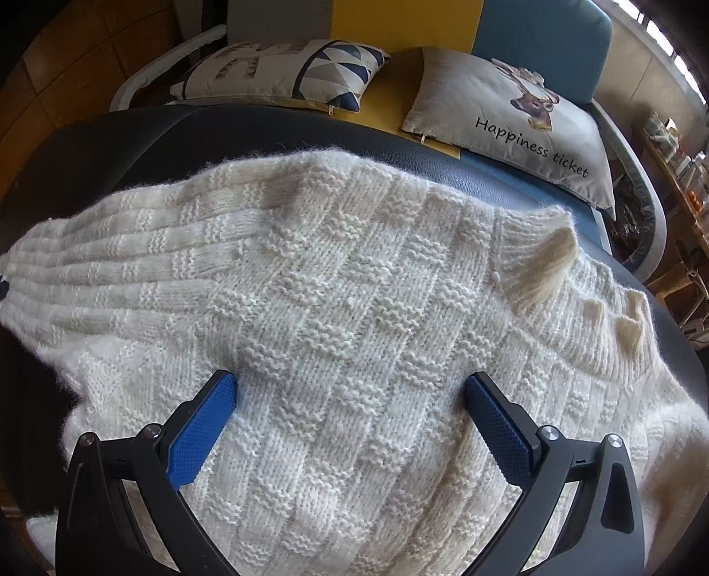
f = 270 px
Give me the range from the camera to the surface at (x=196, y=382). roughly 108 millimeters
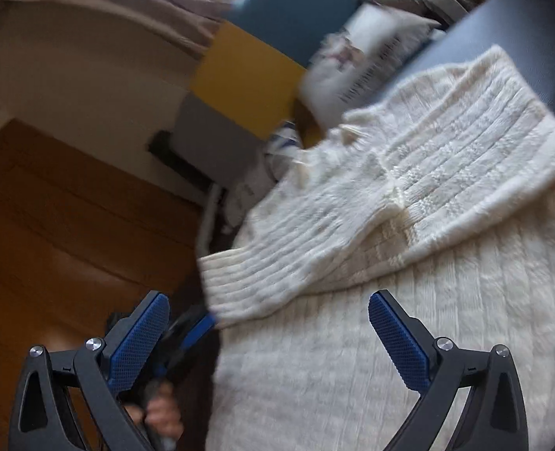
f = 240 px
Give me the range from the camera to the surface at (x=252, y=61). roughly 782 millimeters
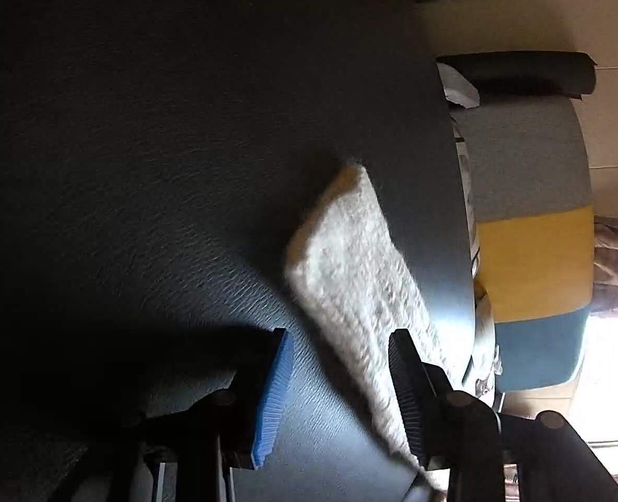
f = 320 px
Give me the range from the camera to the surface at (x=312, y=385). roughly 144 millimeters
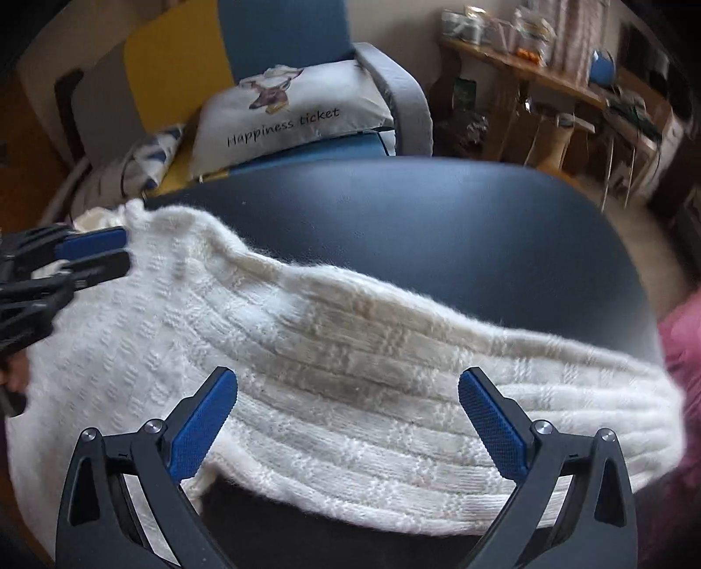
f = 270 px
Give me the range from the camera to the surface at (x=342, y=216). roughly 196 millimeters
